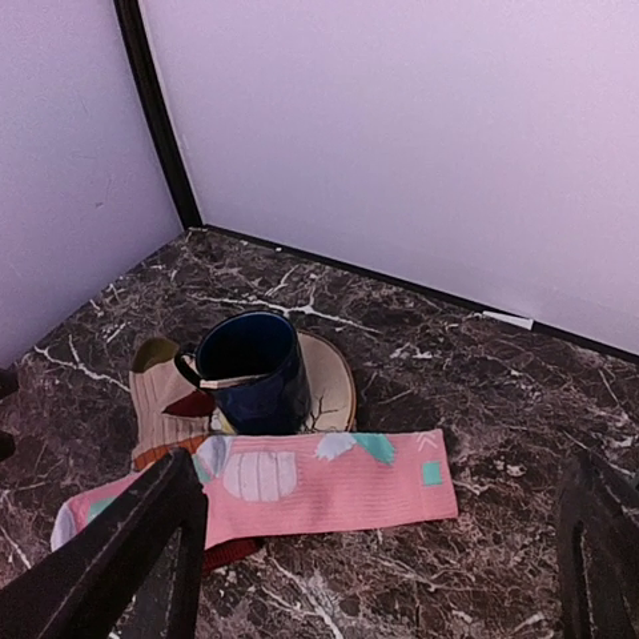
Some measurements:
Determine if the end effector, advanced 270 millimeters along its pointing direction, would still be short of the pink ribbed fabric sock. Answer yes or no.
No.
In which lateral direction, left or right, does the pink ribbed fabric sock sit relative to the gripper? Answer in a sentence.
The lateral correction needed for the pink ribbed fabric sock is to the left.
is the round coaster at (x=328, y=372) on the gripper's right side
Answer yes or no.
No.
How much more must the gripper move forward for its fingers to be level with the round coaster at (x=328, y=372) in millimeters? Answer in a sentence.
The forward offset of the round coaster at (x=328, y=372) from the gripper's fingertips along the approach axis is 285 millimeters.
